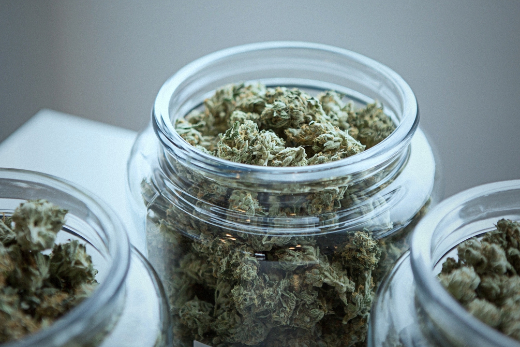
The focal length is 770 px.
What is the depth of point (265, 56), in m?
0.332
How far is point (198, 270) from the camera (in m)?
0.256
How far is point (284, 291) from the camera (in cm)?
24.6
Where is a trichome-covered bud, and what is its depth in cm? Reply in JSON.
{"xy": [38, 223], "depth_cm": 22.7}
